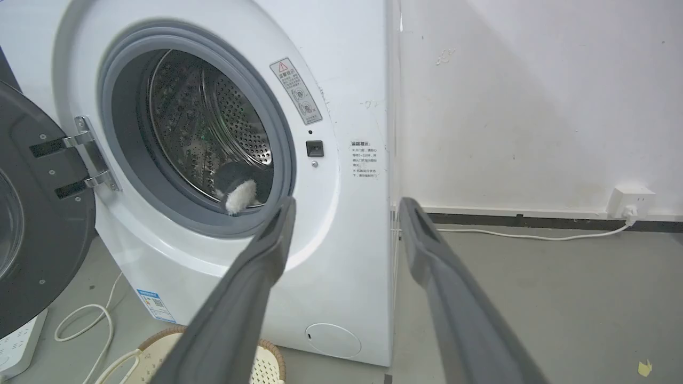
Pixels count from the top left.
Operator: Check whether the distance from the camera to point 230,317 exceeds 3 inches. Answer yes or no.
Robot: No
Operator: I want the one farther from the camera, point 101,33 or the socket at pixel 632,199.
Robot: The socket at pixel 632,199
Operator: How far is point 613,151 located from the socket at pixel 632,199?
Robot: Around 6.5 inches
Operator: Out of point 59,20 and point 60,243, which is closer in?
Robot: Point 59,20
